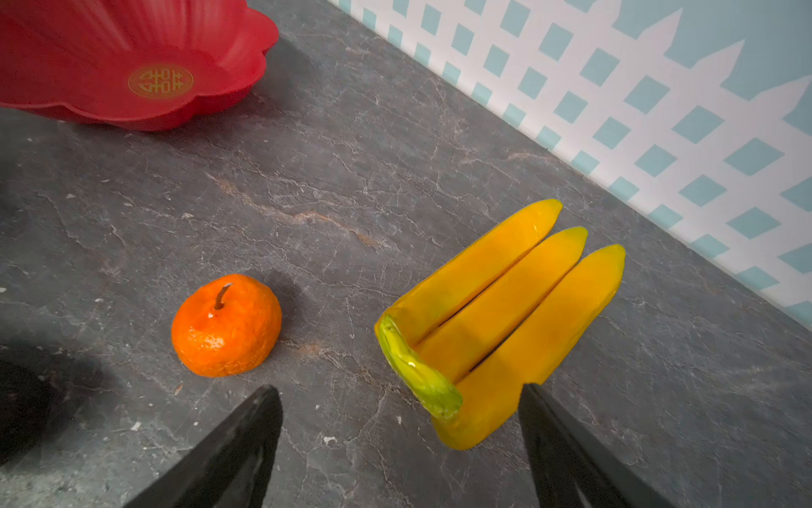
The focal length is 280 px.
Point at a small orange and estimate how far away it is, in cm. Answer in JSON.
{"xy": [226, 323], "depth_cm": 16.5}
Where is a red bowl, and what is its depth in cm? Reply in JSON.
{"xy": [131, 64], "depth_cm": 31.3}
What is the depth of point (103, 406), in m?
0.170
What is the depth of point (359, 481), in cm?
17.5
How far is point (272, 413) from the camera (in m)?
0.089
